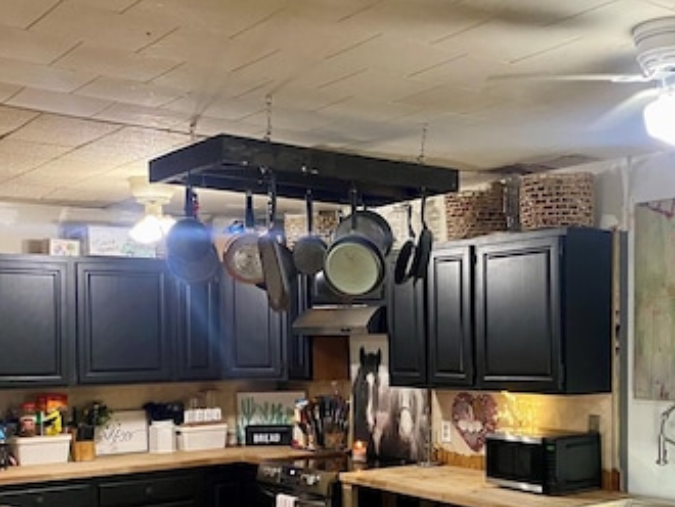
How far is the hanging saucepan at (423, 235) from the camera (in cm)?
372.4
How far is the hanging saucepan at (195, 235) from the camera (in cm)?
359.2
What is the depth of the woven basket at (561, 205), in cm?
444.1
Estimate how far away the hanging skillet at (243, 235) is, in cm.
373.8
